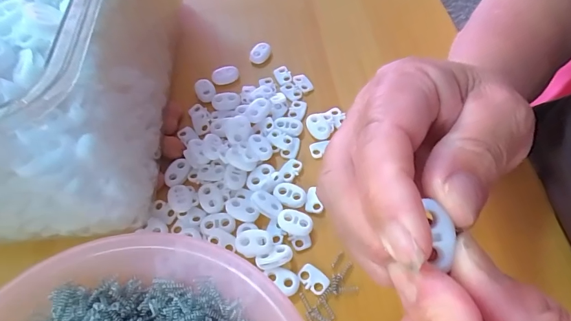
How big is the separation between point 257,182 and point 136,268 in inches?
3.50

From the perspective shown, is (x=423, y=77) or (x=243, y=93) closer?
(x=423, y=77)

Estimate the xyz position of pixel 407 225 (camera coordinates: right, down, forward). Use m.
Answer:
(0.033, 0.017, 0.099)

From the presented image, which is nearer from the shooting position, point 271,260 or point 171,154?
point 271,260

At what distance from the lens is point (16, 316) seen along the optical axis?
18.9 cm

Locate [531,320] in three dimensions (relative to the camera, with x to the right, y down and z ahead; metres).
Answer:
(0.062, 0.040, 0.093)

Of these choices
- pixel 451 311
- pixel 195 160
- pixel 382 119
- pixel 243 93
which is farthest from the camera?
pixel 243 93

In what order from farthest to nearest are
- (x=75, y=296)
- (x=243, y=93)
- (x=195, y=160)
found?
(x=243, y=93) → (x=195, y=160) → (x=75, y=296)

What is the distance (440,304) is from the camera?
92 mm

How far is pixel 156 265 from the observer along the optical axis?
20.1cm

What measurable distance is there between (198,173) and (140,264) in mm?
74

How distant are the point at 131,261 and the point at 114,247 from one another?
0.011 metres

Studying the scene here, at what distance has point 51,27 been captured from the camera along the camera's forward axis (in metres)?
0.145

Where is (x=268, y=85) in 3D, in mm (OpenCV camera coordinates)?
(-13, -61, 297)

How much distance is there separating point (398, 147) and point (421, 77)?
38 mm

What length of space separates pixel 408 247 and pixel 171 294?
151 mm

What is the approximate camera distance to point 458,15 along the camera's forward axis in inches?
45.46

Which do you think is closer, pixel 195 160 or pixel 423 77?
pixel 423 77

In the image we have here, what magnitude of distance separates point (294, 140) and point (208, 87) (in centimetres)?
8.6

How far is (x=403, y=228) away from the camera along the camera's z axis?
0.325ft

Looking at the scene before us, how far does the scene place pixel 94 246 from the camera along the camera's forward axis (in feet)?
0.649

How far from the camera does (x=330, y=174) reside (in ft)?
0.414

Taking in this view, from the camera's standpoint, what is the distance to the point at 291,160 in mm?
259
